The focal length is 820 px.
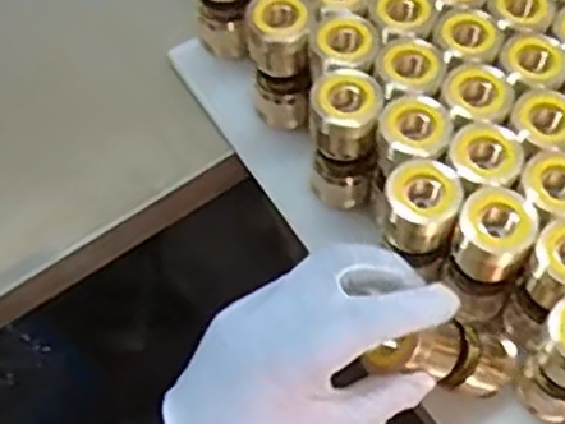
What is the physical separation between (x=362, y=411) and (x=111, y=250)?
0.239 metres

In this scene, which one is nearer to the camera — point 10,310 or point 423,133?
point 423,133

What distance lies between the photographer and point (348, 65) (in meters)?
0.479

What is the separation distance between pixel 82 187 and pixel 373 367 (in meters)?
0.232

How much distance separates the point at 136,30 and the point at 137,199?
193 millimetres

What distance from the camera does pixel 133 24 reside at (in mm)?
663

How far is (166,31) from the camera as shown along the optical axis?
0.675 meters

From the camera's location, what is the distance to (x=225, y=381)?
1.246 ft

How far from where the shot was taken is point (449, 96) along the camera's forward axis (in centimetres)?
46.2

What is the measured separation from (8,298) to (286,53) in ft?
0.737

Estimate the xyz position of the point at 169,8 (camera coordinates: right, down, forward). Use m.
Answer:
(-0.092, -0.168, 0.691)

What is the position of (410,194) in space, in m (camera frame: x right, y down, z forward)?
(0.069, -0.009, 0.430)

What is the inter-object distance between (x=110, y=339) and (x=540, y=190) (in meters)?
0.896

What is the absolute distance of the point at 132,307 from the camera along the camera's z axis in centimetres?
120.0

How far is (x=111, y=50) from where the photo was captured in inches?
26.08

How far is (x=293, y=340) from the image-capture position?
14.56 inches

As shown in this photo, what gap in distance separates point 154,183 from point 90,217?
0.046 meters

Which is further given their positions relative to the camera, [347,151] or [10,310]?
[10,310]

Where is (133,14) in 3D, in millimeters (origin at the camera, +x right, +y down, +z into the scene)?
(-117, -158, 673)

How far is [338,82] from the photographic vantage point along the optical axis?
1.505 ft
